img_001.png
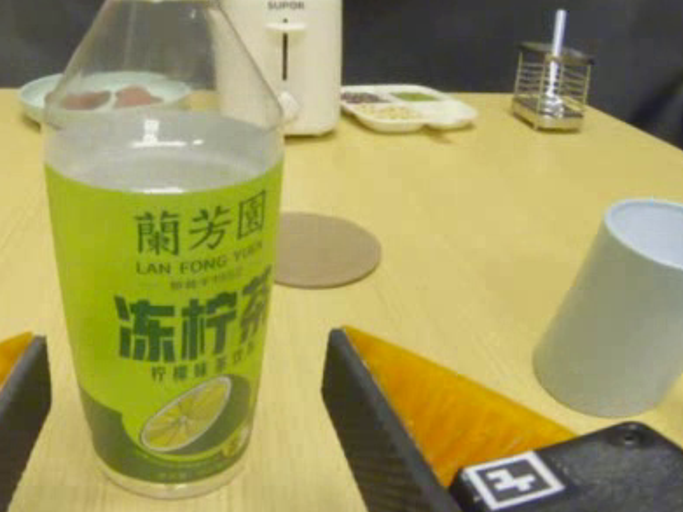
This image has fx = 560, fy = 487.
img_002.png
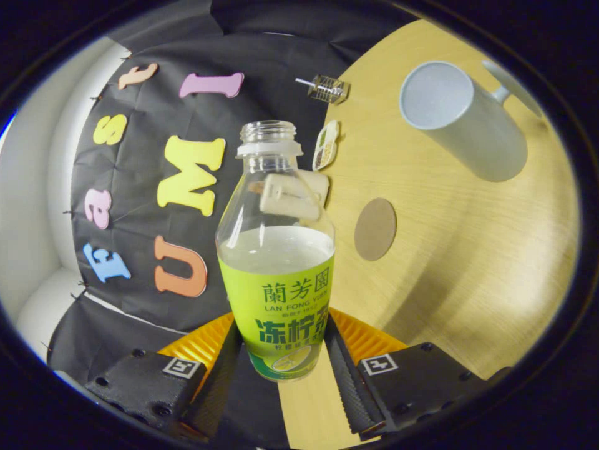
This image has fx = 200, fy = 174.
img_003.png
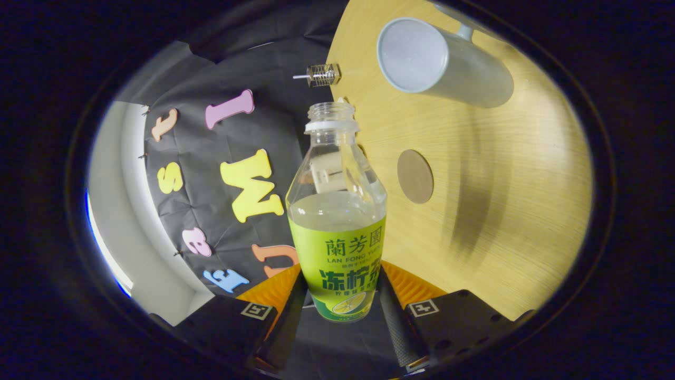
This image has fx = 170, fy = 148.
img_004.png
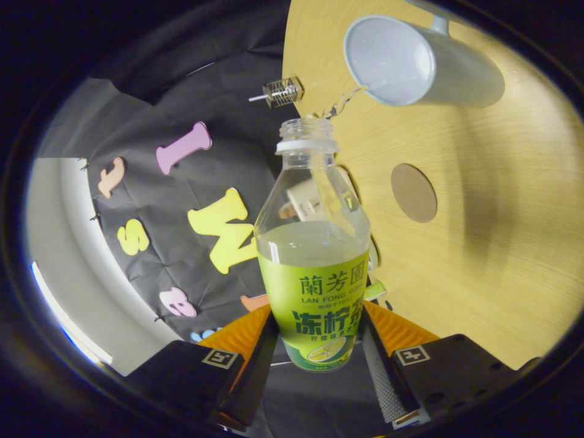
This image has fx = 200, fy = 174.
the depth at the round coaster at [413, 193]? 29.4 cm.
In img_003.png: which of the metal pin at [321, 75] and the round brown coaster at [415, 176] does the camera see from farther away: The metal pin.
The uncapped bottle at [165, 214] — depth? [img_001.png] 11.3 cm.
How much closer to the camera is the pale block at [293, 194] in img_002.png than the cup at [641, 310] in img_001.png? 12.2 cm.
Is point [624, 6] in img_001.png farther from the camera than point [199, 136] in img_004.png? Yes.
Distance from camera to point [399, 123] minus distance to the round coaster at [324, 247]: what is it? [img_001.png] 23.1 cm.
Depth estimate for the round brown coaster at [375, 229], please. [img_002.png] 31.8 cm.
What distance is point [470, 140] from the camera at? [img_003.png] 15.6 cm.
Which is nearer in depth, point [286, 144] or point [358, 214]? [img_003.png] Point [358, 214].
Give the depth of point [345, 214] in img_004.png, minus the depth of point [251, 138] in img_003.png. -57.0 cm.
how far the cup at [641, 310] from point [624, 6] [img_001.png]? 94.3 cm.
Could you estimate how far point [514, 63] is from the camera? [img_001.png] 87.9 cm.
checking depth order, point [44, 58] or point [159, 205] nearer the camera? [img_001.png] Point [159, 205].
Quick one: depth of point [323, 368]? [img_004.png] 10.6 cm.
